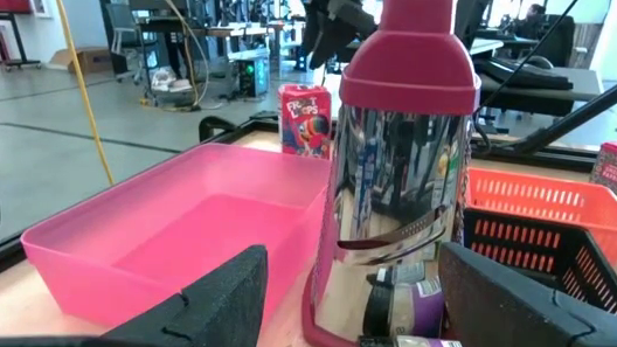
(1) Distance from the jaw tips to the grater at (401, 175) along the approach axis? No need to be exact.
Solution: 11 cm
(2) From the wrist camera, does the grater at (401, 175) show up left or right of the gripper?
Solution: right
